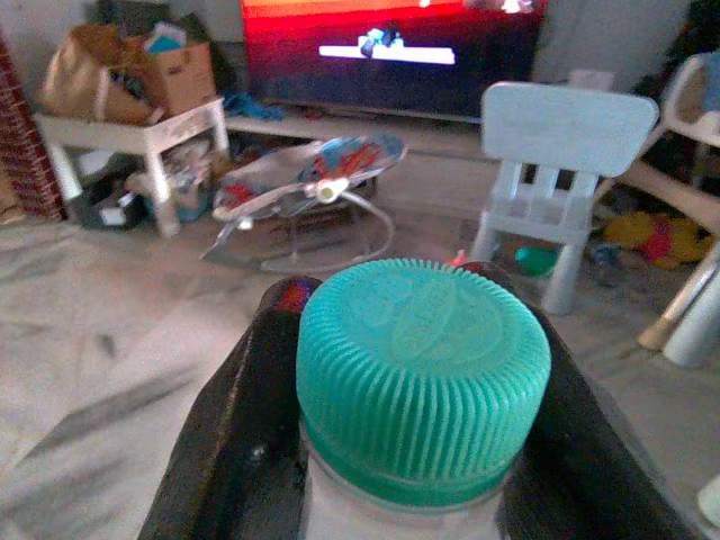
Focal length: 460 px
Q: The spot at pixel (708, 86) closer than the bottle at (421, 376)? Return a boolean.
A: false
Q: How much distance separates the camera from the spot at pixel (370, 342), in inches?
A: ~2.4 in
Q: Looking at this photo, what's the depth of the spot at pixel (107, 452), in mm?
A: ~952 mm
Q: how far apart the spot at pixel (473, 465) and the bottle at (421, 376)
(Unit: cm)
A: ~1.3 cm
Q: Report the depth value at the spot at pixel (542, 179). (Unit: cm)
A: ~115.0 cm
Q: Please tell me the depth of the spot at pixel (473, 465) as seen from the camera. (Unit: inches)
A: ~2.3 in
